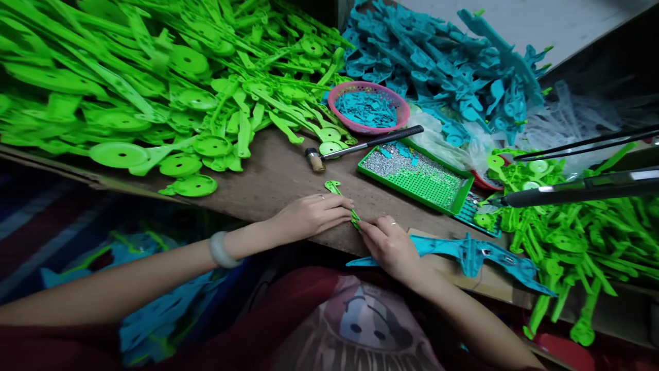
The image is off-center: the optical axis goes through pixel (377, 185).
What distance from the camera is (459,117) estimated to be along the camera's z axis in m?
0.419

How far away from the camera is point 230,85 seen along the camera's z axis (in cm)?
28.6

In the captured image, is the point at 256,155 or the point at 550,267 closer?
the point at 256,155

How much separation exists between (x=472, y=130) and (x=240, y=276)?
780 millimetres

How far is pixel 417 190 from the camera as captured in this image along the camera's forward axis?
359mm

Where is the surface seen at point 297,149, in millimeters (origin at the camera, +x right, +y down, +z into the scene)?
(-159, -95, 331)

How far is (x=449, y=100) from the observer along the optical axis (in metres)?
0.432

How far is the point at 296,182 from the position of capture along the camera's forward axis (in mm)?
307

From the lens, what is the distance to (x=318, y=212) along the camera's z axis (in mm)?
235

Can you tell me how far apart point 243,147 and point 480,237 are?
53.0 centimetres

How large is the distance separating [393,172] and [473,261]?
0.282 metres

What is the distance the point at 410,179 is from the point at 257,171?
29.6 centimetres

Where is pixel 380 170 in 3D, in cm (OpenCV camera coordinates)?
(0.8, -4.1, 34.7)

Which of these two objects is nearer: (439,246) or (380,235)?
(380,235)

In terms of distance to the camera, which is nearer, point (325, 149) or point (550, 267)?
point (325, 149)

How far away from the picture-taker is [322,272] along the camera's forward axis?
0.327 m

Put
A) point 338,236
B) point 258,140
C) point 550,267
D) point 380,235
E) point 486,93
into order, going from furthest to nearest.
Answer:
1. point 486,93
2. point 550,267
3. point 258,140
4. point 338,236
5. point 380,235

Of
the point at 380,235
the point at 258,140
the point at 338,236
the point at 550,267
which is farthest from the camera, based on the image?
the point at 550,267

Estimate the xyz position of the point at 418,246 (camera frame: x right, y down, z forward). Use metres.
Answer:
(0.075, 0.147, 0.305)

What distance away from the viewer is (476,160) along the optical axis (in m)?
0.366

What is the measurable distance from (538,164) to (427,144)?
0.282 m

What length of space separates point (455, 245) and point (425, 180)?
0.180 m

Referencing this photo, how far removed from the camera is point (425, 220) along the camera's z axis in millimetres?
350
